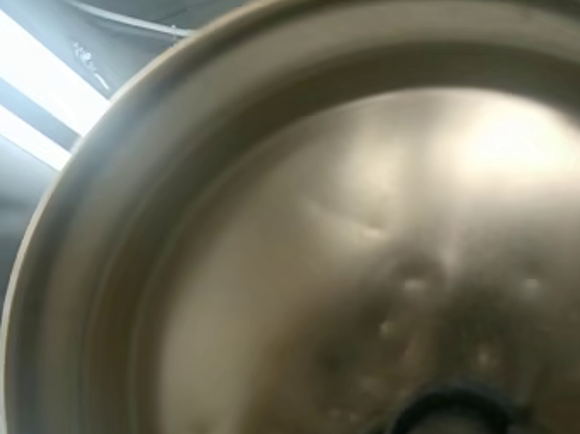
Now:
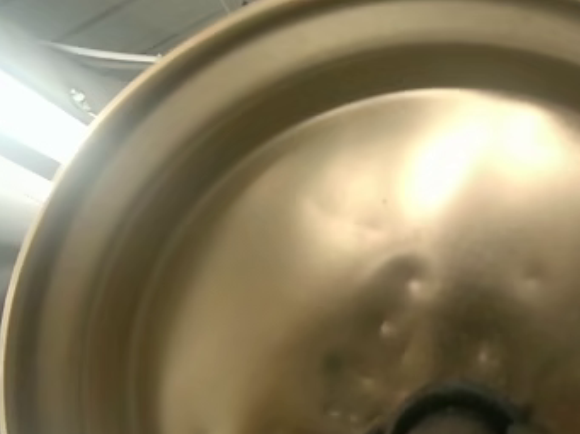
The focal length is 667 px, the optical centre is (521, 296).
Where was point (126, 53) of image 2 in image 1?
[140, 19]
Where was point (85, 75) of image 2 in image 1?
[95, 35]
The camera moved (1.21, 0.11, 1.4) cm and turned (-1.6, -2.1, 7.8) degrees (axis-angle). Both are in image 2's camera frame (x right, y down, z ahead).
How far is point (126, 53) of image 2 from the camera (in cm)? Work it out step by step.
In image 1: (140, 19)
Lens distortion: small
Without the rotation = (140, 19) rotated by (1.6, 2.1, -7.8) degrees = (133, 55)
Disparity in x = 133 - 126 = 7 px, too small to triangulate
Depth by eye ≈ 221.9 cm
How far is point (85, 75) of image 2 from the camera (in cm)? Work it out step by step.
In image 1: (95, 35)
Lens distortion: too large to triangulate
Depth by eye ≈ 199.3 cm
